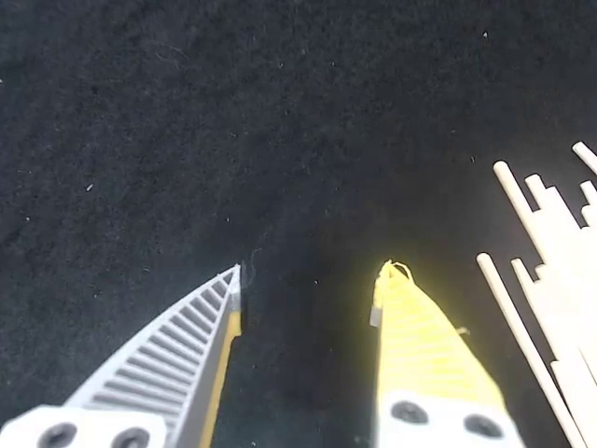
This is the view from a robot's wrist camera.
Operator: Range to the point at column 131, row 313?
Robot: around 6.6 in
Operator: What's the z-distance of the point at column 384, row 247 from the camera?
Robot: around 7.2 in
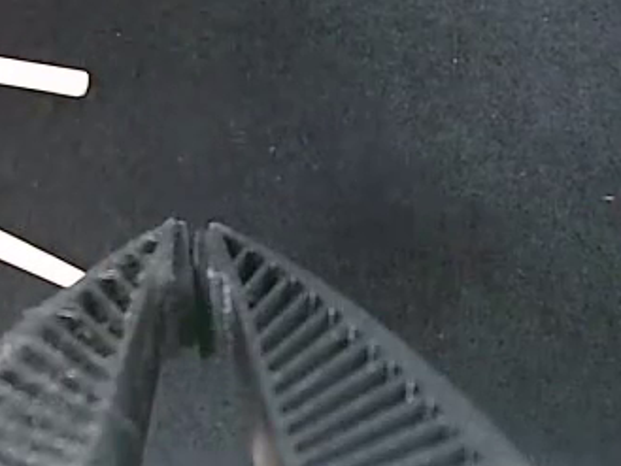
Operator: Range to the point at column 610, row 33?
Robot: around 8.2 in
Operator: What's the z-distance of the point at column 531, row 8 from the camera?
Robot: around 8.2 in
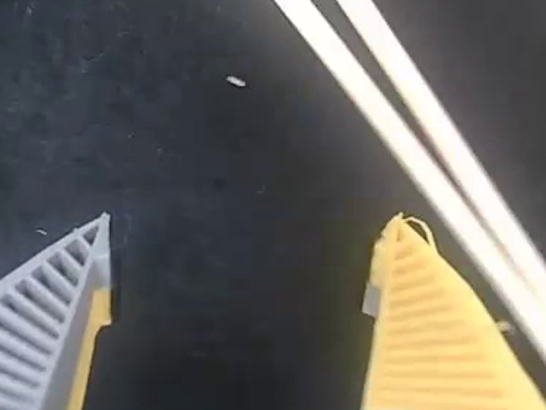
Operator: Range to the point at column 459, row 54?
Robot: around 6.2 in
Operator: What's the z-distance of the point at column 464, row 115 from the camera?
Robot: around 6.5 in
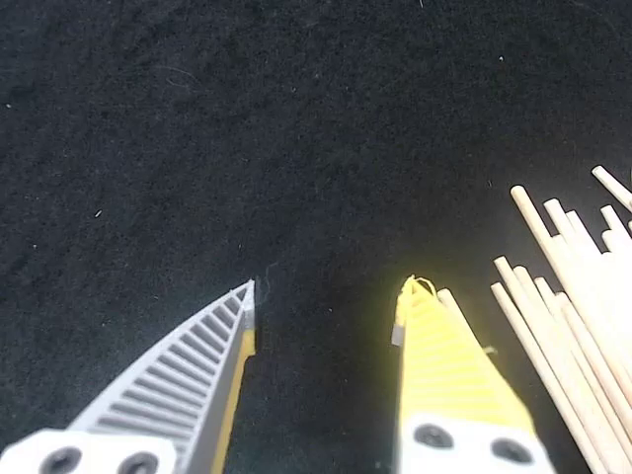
Operator: Range to the point at column 328, row 454?
Robot: around 6.9 in
Operator: What's the z-distance of the point at column 43, row 206 from the camera?
Robot: around 6.9 in
